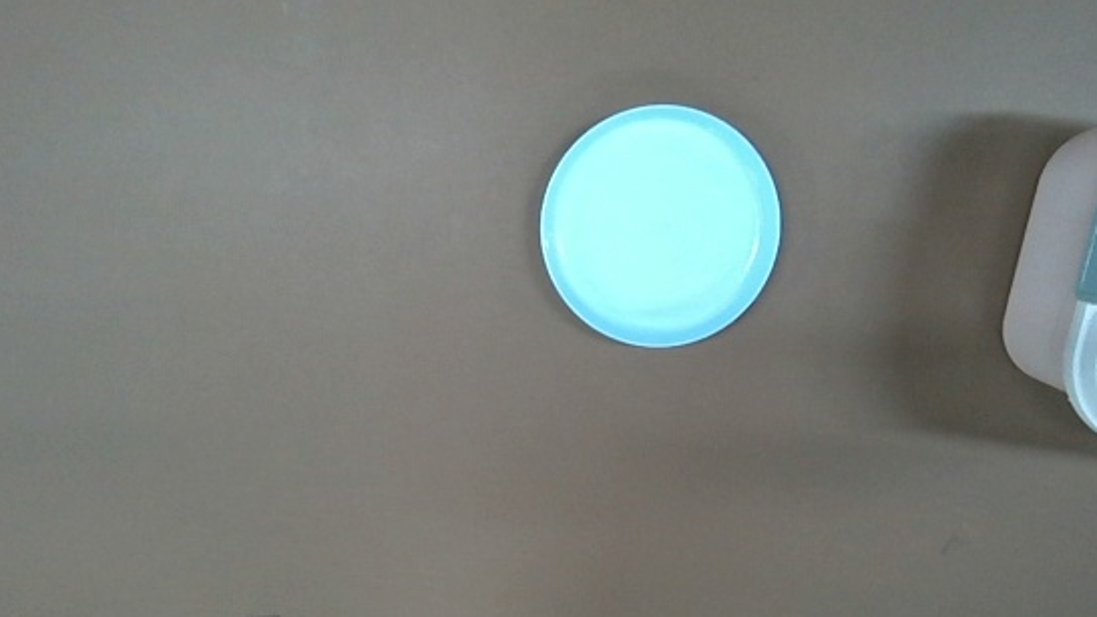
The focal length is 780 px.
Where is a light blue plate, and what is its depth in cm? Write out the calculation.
Position in the image: (662, 201)
Opposite edges: (575, 312), (747, 140)
Apparent size = sqrt((747 - 575)^2 + (312 - 140)^2) = 243 px
True size ≈ 18.6 cm
Depth = focal length * true size / apparent size = 780 * 18.6 / 243 = 59.7 cm
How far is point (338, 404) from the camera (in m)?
0.660
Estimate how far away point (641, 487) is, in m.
0.665
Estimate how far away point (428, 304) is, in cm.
64.2
